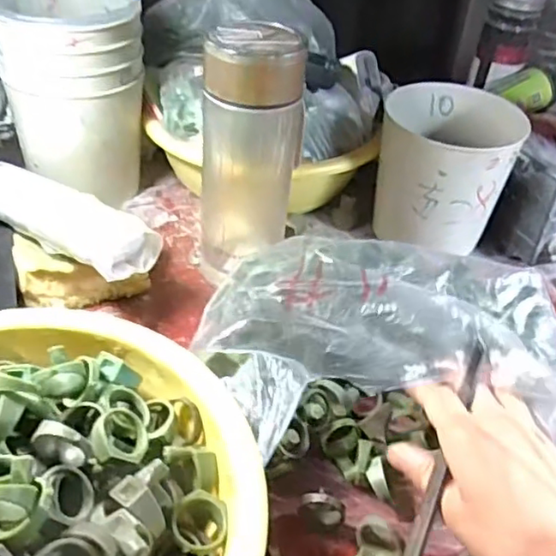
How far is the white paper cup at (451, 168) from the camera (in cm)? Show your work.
Opposite edges: (451, 83), (451, 253)
Actual span ≈ 15.0 cm
Span in the image = 253 − 83 = 170 px
Focal length ≈ 610 px
Distance = focal length × actual span / span in the image = 610 × 15.0 / 170 = 53.8 cm
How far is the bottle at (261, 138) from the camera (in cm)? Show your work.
Opposite edges: (224, 24), (220, 282)
Actual span ≈ 19.1 cm
Span in the image = √((224 − 220)² + (282 − 24)²) = 258 px
Distance = focal length × actual span / span in the image = 610 × 19.1 / 258 = 45.2 cm
